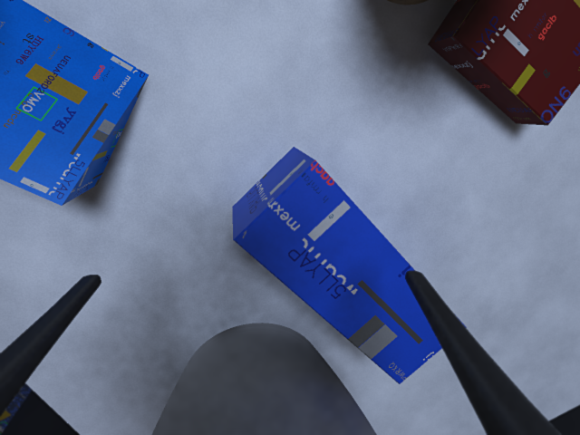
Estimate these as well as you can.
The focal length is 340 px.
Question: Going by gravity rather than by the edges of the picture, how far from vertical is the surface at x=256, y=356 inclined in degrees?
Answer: 11

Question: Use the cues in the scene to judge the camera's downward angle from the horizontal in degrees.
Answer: 69

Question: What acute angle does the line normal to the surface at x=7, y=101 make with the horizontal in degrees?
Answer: 57

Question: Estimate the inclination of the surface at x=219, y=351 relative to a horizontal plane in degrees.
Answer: 77

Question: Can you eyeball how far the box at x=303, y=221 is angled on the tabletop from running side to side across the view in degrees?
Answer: 47

